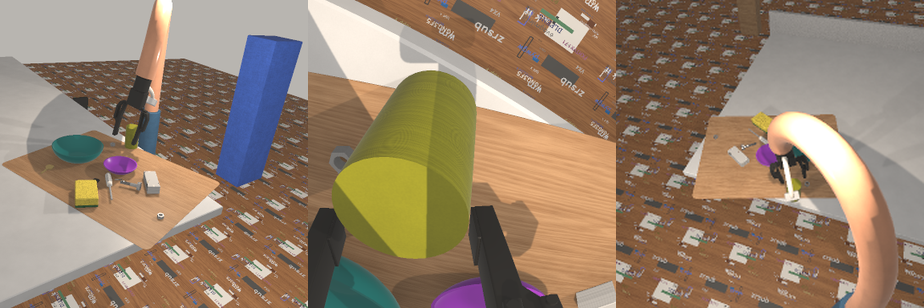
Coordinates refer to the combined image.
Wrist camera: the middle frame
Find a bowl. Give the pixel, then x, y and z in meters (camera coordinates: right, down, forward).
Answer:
(466, 307), at (0.007, 0.150, 0.271)

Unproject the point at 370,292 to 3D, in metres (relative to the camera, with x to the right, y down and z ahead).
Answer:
(-0.066, 0.105, 0.204)

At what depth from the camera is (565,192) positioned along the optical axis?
190 mm

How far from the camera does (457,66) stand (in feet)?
0.505

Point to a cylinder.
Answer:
(413,170)

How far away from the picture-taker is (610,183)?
0.184m

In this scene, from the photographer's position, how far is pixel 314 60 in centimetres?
15.1

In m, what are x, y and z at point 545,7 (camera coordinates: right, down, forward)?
(0.249, -0.414, 0.782)

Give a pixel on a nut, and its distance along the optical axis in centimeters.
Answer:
(339, 161), 18.5 centimeters

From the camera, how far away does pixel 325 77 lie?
0.511 feet

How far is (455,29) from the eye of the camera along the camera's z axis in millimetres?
837

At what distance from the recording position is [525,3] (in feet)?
2.557

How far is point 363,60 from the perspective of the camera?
15.0 cm
